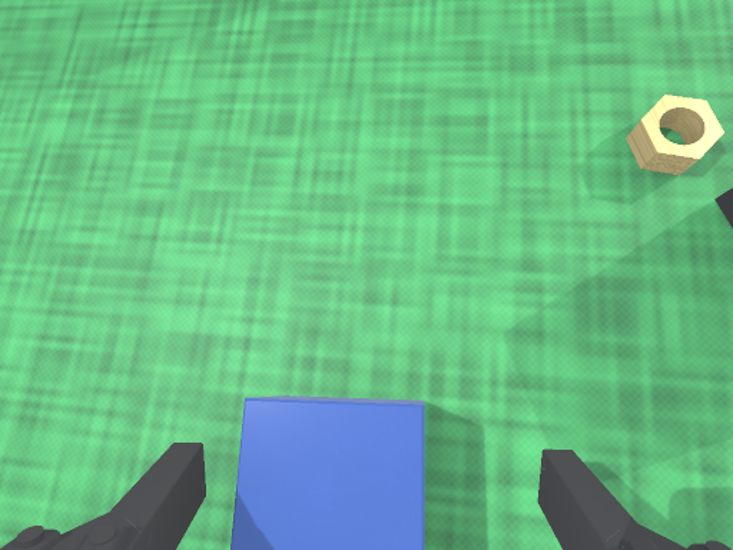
What's the depth of the spot at pixel x=541, y=375 in this frame (cm)?
=> 16.5
what is distance of the spot at pixel x=712, y=209 to the camera
I need it in cm.
=> 17.3
Depth reading at the spot at pixel x=623, y=499 (cm)?
=> 15.2
Could you tell me how far apart the nut at x=677, y=119 and the spot at pixel x=370, y=344 really are (cm)?
=> 15.4
How far into the scene is the nut at x=677, y=119, counting from the camera (cm)?
=> 17.7
The spot at pixel x=295, y=113 vs the spot at pixel x=370, y=344, which is nearer the lens?
=> spot at pixel x=370, y=344
